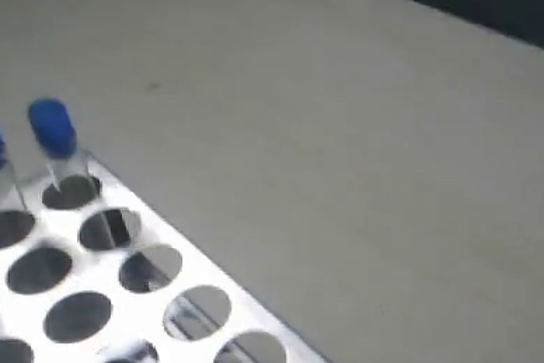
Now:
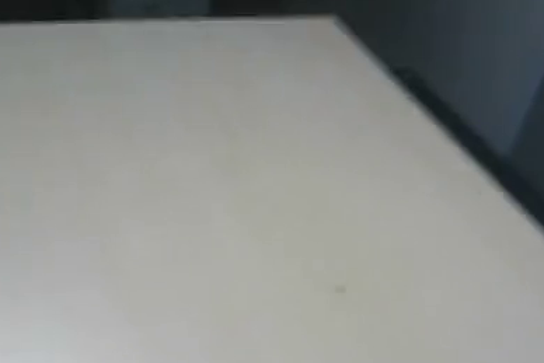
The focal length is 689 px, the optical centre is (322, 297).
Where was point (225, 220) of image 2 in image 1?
[31, 74]
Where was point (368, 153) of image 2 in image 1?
out of view
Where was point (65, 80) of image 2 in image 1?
out of view
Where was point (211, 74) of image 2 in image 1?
out of view
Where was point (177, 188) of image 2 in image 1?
out of view
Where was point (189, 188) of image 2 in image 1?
out of view
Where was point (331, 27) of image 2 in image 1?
out of view
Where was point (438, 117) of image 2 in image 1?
out of view
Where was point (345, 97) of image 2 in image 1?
out of view
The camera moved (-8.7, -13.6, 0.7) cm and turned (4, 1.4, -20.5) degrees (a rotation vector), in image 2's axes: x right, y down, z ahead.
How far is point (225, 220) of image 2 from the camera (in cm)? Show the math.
Same point in image 1: (31, 74)
Lens distortion: small
Without the rotation = (31, 74) rotated by (-4, -1.4, 20.5) degrees = (106, 35)
Disparity in y = 35 - 220 = -185 px
Pixels from centre = 35 - 297 = -262 px
Depth = (focal length * move down - pixels from centre * move ahead) / disparity = (689 * (-13.6) - (-262) * 0.7) / (-185) = (-9370.4 - (-183.4)) / (-185) = -9187 / (-185) = 49.7 cm
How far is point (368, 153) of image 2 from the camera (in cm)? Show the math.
Same point in image 1: out of view, so can't triangulate
Depth ~ 60.5 cm
